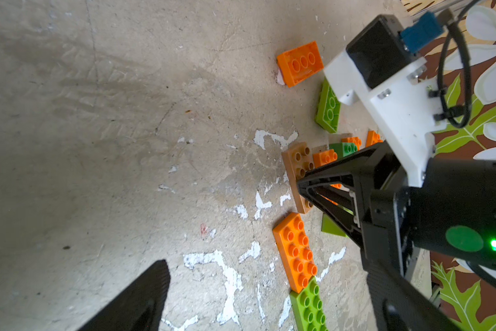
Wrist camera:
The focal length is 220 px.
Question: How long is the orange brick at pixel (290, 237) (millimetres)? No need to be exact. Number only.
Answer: 67

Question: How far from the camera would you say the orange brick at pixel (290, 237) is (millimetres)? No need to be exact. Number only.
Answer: 205

